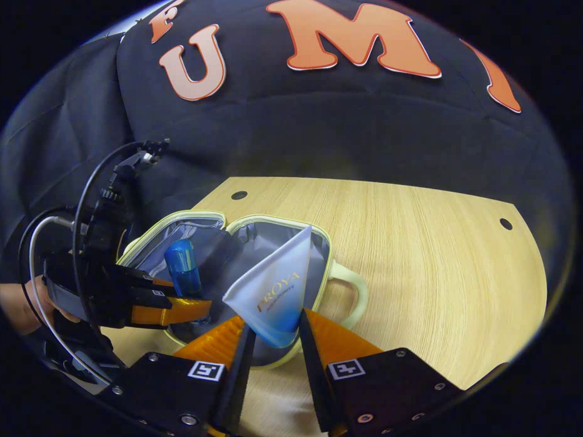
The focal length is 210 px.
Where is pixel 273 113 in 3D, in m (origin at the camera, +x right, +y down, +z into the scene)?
(-0.043, -0.325, 0.477)

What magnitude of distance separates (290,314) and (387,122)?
1.662ft

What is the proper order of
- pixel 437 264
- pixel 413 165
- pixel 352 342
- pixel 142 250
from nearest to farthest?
pixel 352 342 < pixel 437 264 < pixel 142 250 < pixel 413 165

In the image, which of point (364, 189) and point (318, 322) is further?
point (364, 189)

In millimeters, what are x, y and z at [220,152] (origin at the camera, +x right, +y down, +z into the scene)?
(-238, -260, 629)

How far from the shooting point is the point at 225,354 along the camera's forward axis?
0.076m

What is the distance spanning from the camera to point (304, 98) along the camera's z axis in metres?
0.421

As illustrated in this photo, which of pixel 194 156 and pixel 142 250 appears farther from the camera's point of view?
pixel 194 156

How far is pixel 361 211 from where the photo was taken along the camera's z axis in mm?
486

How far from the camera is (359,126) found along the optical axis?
1.451 ft

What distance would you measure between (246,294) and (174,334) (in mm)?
221

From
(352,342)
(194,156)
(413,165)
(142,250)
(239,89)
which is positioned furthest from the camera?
(194,156)

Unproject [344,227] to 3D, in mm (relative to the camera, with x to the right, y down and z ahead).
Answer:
(122, 23, 451)

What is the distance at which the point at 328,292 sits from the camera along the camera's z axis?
12.56 inches

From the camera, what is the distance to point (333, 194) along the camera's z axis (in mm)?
562

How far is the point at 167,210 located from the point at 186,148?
0.307 metres

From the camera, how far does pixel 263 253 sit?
402 millimetres

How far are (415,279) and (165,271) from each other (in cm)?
49.0

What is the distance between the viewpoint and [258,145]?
57.5 centimetres

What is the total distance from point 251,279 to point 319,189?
0.530 m

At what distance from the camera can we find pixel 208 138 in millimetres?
588

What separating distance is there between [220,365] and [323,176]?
61.1cm
